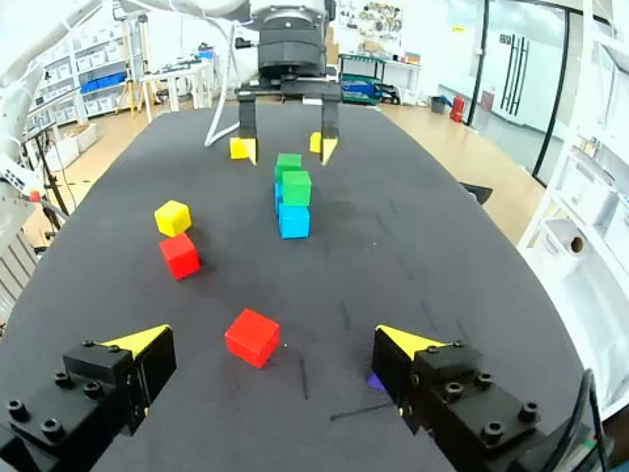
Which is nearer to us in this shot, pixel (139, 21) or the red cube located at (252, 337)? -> The red cube located at (252, 337).
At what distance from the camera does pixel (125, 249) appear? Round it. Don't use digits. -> Twenty-seven centimetres.
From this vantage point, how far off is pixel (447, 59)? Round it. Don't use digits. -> Four hundred three centimetres.
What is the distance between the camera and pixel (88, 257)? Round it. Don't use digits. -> Twenty-five centimetres.
